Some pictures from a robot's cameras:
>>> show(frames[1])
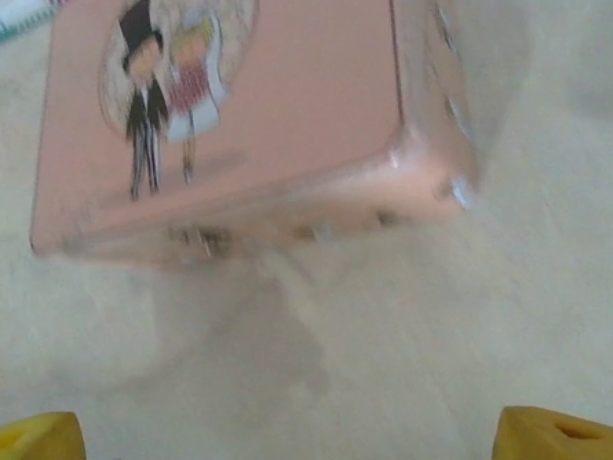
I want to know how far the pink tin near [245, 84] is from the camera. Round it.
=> around 24 cm
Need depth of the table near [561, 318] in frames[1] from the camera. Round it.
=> around 23 cm
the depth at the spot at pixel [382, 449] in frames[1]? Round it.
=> around 26 cm
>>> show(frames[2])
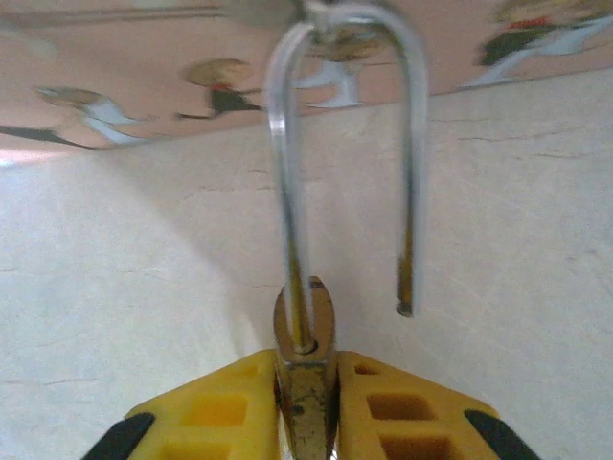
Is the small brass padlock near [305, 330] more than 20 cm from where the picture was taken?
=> no
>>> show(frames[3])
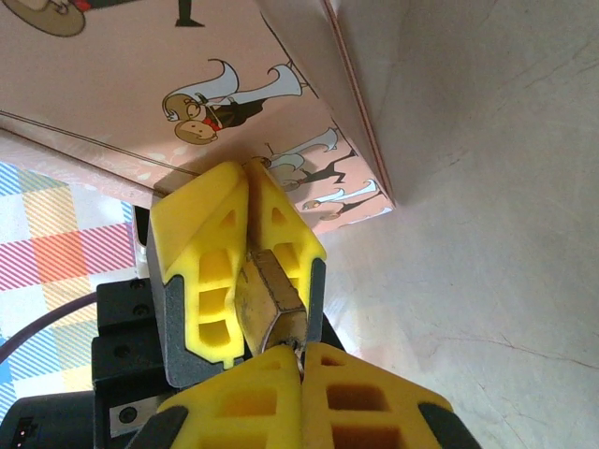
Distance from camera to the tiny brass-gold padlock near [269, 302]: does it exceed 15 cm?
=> no
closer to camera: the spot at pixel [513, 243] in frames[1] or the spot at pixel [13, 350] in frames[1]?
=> the spot at pixel [513, 243] in frames[1]
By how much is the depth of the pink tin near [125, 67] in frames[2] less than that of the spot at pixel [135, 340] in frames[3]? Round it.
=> 7 cm
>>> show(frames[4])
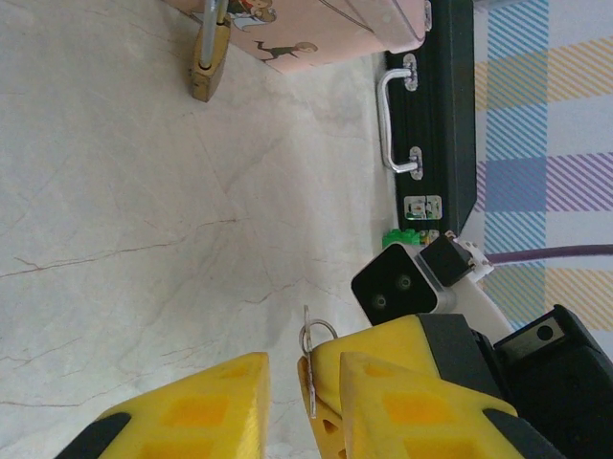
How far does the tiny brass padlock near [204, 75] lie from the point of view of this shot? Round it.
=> around 15 cm
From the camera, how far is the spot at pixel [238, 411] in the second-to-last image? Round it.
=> around 7 cm
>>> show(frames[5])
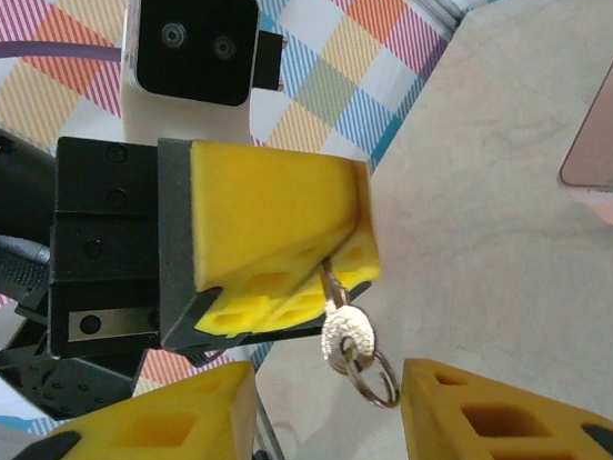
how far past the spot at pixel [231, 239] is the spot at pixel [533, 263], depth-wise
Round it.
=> around 28 cm
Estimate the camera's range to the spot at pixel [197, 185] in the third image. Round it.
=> around 12 cm
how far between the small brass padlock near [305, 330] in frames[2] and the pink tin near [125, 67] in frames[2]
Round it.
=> around 6 cm
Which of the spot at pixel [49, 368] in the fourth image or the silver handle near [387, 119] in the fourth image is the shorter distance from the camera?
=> the spot at pixel [49, 368] in the fourth image
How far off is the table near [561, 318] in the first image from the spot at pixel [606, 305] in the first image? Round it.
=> around 2 cm
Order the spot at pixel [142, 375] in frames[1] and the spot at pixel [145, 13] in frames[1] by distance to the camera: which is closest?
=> the spot at pixel [145, 13] in frames[1]
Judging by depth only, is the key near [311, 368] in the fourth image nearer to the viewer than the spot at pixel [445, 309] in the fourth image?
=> yes
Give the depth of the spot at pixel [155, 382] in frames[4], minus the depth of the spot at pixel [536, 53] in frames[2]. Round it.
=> 8 cm
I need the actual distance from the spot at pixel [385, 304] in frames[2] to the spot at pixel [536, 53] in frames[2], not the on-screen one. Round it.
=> around 7 cm
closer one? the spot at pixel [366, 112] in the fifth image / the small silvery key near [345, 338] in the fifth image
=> the small silvery key near [345, 338] in the fifth image
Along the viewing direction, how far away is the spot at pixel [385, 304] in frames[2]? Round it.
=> around 10 cm
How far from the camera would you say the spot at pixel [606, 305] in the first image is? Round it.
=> around 22 cm
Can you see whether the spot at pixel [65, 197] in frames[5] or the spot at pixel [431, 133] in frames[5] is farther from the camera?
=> the spot at pixel [431, 133] in frames[5]
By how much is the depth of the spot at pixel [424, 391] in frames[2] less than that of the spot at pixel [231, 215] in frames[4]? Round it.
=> 13 cm
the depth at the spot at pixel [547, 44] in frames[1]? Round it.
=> around 26 cm
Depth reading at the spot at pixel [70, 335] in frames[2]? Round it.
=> around 11 cm
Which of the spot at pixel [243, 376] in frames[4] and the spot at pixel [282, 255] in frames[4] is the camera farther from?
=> the spot at pixel [282, 255] in frames[4]
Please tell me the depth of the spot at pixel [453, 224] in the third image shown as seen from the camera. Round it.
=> around 17 cm
